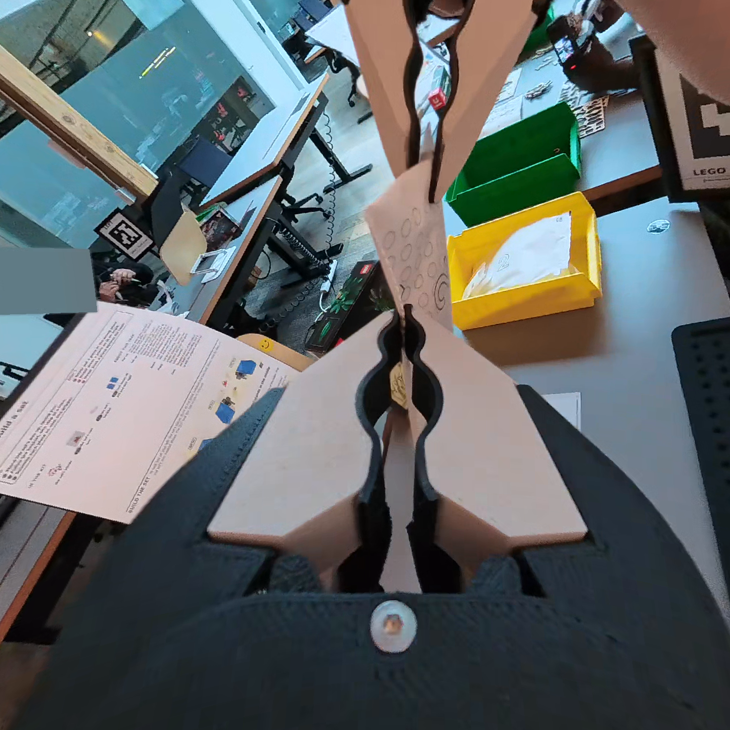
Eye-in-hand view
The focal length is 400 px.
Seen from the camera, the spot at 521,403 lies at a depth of 9 cm.
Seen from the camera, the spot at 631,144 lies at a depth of 79 cm.
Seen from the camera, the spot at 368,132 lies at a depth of 408 cm.
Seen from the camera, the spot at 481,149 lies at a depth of 98 cm.
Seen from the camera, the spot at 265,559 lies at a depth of 6 cm.
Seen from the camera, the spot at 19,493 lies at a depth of 52 cm.
